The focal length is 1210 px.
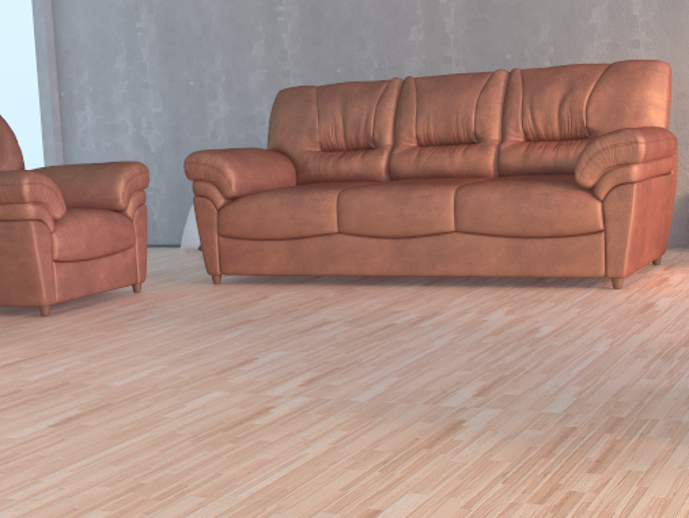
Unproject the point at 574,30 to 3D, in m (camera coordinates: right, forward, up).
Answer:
(1.25, 6.72, 1.25)

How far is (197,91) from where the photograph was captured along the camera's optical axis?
25.4ft

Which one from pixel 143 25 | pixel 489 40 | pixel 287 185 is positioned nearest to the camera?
pixel 287 185

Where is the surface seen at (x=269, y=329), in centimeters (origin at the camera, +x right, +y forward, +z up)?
(-28, 444, -26)

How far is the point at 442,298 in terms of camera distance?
16.5 feet

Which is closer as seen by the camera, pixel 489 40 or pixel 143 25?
pixel 489 40

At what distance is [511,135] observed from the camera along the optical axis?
230 inches

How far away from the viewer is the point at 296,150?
6317mm

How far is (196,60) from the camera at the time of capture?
773cm

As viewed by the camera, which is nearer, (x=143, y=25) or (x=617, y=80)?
(x=617, y=80)

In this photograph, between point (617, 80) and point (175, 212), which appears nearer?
point (617, 80)

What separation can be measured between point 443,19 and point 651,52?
3.89 feet

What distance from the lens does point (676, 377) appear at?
11.0 ft

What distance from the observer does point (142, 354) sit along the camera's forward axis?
4046 millimetres

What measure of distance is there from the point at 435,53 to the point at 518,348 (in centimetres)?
353

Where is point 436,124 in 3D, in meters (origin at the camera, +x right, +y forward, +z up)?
(0.45, 6.00, 0.66)

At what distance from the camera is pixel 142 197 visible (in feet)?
18.5

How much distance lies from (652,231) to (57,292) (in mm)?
2601

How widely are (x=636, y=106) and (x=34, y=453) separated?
3671 millimetres

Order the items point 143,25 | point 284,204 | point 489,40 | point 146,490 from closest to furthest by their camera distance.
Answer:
point 146,490, point 284,204, point 489,40, point 143,25

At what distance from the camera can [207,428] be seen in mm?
2971

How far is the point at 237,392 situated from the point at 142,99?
16.1 ft

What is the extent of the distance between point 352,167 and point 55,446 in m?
3.44
